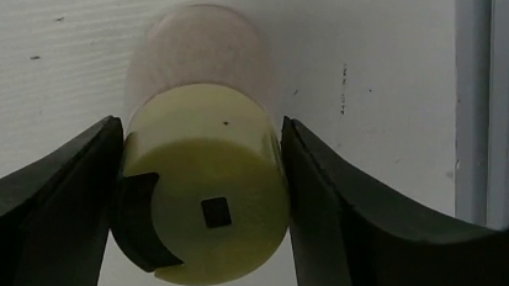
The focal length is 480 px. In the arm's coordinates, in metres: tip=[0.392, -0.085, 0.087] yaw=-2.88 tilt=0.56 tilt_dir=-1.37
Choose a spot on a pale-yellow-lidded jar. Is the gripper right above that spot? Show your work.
Pale-yellow-lidded jar: pixel (201, 216)
Going straight down, the gripper lands at: (201, 128)
Gap right in the image ≈ -0.001 m
Gap up in the image ≈ -0.010 m
Image right, in the arm's axes = (cos(yaw), sin(yaw)) = (cos(-2.88), sin(-2.88)) = (-0.966, -0.259)
Image up, in the arm's axes = (-sin(yaw), cos(yaw)) = (0.259, -0.966)
Move = gap right × image right + gap up × image up = -0.001 × (-0.966, -0.259) + (-0.010) × (0.259, -0.966) = (-0.002, 0.010) m
New position = tip + move = (0.392, -0.085) + (-0.002, 0.010) = (0.390, -0.075) m
Distance to move = √((-0.002)² + 0.010²) = 0.010 m
Lined up (within 0.02 m)? 0.010 < 0.02, so yes
